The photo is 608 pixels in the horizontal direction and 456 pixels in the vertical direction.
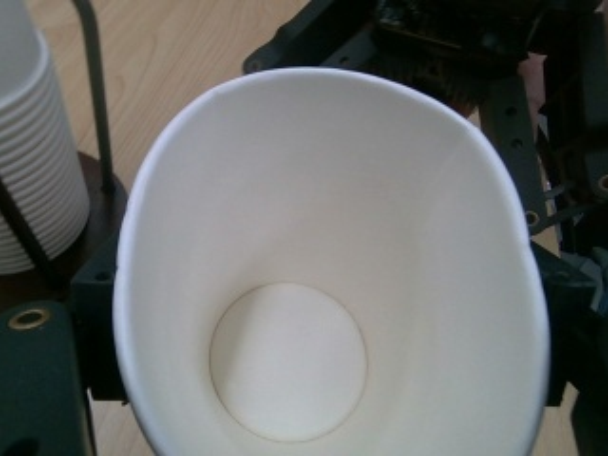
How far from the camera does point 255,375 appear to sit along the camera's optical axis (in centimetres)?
12.0

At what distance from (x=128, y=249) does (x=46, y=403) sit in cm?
2.5

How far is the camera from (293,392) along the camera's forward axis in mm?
118

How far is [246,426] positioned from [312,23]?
0.441 feet

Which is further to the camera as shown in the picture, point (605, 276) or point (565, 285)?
point (605, 276)

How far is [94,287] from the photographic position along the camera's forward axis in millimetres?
66

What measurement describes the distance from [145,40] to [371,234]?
1.054 ft

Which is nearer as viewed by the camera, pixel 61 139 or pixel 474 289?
pixel 474 289

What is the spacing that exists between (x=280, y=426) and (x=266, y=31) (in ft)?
1.20

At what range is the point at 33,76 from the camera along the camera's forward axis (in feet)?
0.46

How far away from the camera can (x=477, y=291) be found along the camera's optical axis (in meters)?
0.08

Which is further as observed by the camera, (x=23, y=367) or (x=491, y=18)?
(x=491, y=18)

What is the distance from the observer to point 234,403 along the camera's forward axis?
118 mm

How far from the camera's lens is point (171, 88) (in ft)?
1.02

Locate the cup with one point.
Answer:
(329, 257)

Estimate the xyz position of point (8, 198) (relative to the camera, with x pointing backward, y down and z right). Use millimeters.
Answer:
(-138, -11, -106)

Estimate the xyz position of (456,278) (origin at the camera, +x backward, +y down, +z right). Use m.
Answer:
(-0.085, 0.010, 0.030)

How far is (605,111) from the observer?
12.7 centimetres
